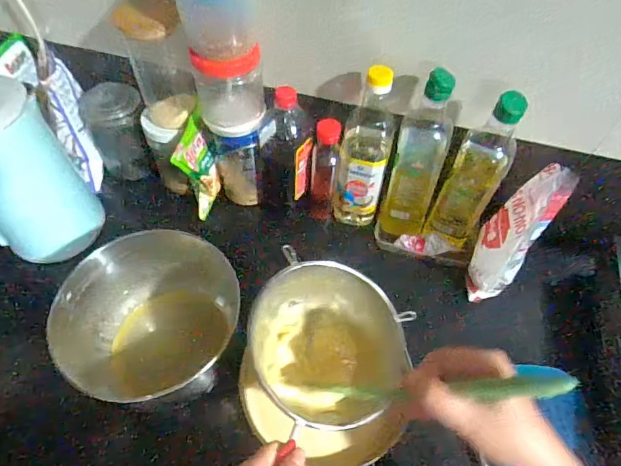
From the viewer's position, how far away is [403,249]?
70.5 centimetres

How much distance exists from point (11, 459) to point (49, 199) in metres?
0.45

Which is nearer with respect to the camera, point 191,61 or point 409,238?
point 191,61

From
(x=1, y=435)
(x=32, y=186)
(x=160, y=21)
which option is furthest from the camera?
(x=1, y=435)

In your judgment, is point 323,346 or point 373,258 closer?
point 323,346

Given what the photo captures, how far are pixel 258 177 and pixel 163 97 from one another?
0.20 meters

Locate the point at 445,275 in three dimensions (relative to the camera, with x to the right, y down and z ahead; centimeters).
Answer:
(22.3, 7.0, 68.6)

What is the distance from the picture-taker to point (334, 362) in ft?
1.63

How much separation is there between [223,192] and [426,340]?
442 mm

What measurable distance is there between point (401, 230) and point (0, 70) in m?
0.70

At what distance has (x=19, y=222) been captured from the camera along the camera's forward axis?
0.64 meters

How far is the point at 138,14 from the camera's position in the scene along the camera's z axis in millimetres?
539

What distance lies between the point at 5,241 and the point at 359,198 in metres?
0.57

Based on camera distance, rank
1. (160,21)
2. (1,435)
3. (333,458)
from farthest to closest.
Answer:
(1,435), (160,21), (333,458)

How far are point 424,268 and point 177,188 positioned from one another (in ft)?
1.54

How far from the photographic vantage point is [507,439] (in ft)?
1.03

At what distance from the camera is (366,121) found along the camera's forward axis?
2.103ft

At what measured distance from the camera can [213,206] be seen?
0.77m

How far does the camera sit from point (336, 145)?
2.101ft

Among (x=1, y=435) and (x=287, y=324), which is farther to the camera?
(x=1, y=435)

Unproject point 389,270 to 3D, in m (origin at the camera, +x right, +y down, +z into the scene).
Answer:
(0.137, 0.065, 0.721)

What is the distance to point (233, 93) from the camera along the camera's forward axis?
1.963 feet

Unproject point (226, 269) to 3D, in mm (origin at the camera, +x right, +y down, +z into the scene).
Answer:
(-110, 48, 550)
